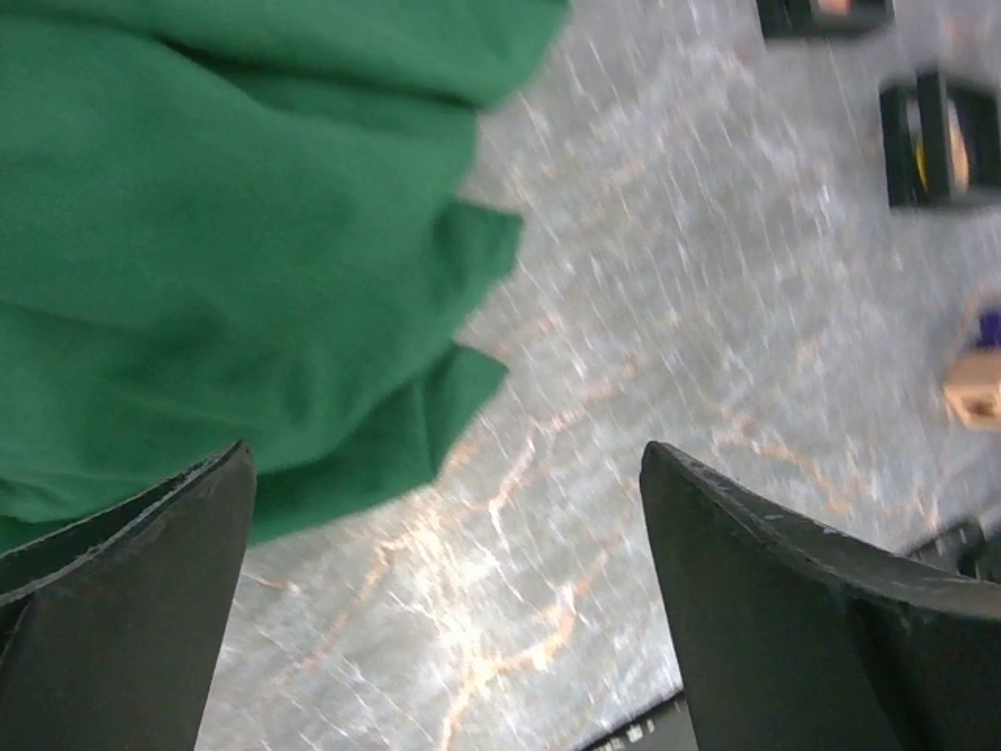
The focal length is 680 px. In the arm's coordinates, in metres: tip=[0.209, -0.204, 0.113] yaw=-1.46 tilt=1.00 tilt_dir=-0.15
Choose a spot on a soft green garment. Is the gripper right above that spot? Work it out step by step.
Soft green garment: at (135, 238)
Going straight down, the gripper lands at: (358, 450)
Gap right in the picture ≈ -0.066 m
Gap up in the picture ≈ 0.053 m
Picture right, in the arm's axes = (cos(yaw), sin(yaw)) = (cos(-1.46), sin(-1.46)) = (0.111, -0.994)
Picture up, in the arm's axes = (-sin(yaw), cos(yaw)) = (0.994, 0.111)
Move = gap right · picture right + gap up · picture up = -0.066 · (0.111, -0.994) + 0.053 · (0.994, 0.111) = (0.045, 0.071) m
New position = tip + move = (0.209, -0.204) + (0.045, 0.071) = (0.254, -0.133) m
Distance to move = √(0.045² + 0.071²) = 0.084 m
Lined up (within 0.02 m)? 0.084 ≥ 0.02, so no
